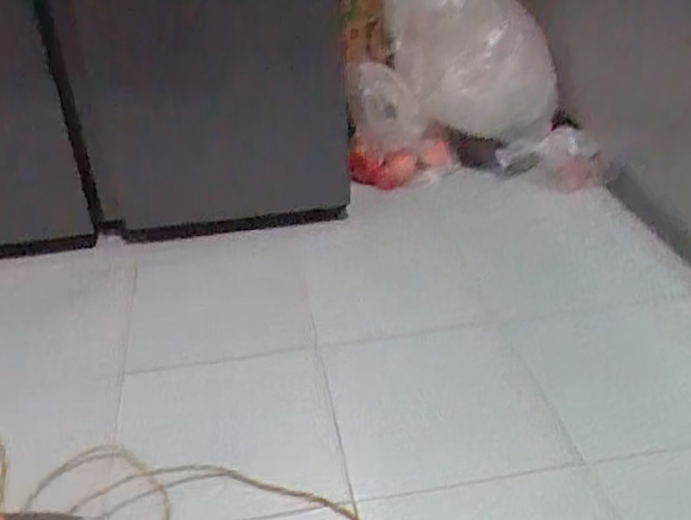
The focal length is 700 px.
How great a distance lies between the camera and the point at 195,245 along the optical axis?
1424 mm

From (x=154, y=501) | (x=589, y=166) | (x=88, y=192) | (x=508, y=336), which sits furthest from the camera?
(x=589, y=166)

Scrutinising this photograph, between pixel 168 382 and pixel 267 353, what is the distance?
0.557ft

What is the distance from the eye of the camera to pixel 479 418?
3.976ft

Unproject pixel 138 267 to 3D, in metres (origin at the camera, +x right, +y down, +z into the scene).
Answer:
(-0.389, 0.015, 1.309)

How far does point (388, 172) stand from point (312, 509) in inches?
34.65

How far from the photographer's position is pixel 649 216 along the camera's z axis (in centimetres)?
158.5

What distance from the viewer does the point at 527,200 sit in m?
1.599

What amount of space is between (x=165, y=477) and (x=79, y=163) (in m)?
0.642

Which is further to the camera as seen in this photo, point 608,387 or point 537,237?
point 537,237

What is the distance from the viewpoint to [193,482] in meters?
0.906

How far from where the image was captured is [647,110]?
4.916 ft

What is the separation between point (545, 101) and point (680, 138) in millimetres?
298

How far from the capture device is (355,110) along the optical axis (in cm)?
152.3

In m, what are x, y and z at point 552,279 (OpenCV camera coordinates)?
(0.499, 0.047, 1.680)

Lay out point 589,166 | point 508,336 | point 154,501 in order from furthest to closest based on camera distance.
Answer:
1. point 589,166
2. point 508,336
3. point 154,501

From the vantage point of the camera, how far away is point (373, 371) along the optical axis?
1.160 meters

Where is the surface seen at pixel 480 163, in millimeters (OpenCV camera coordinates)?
(313, -222, 1612)

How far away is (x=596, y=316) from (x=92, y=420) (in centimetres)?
88.9

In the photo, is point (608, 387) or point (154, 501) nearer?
point (154, 501)

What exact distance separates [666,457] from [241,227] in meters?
0.874

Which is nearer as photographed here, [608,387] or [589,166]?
[608,387]

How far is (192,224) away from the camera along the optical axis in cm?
139.0
